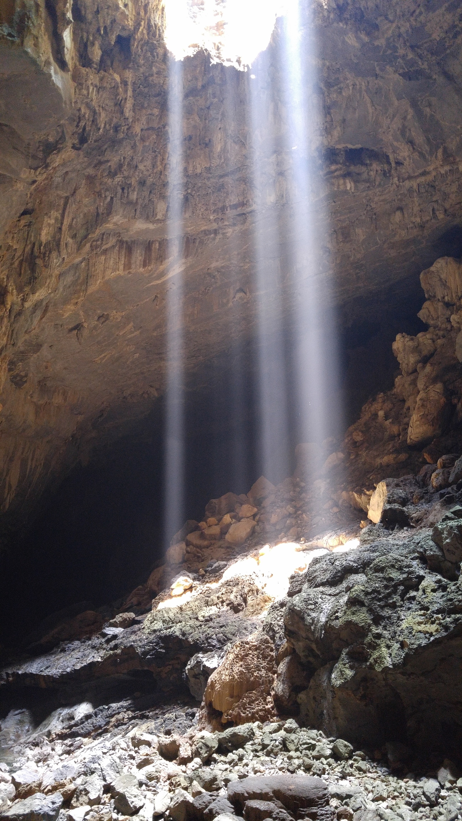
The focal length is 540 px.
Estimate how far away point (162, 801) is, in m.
3.484
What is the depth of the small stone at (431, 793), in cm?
302.9
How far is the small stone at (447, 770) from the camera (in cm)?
322.7
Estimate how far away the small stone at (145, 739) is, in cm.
493.0
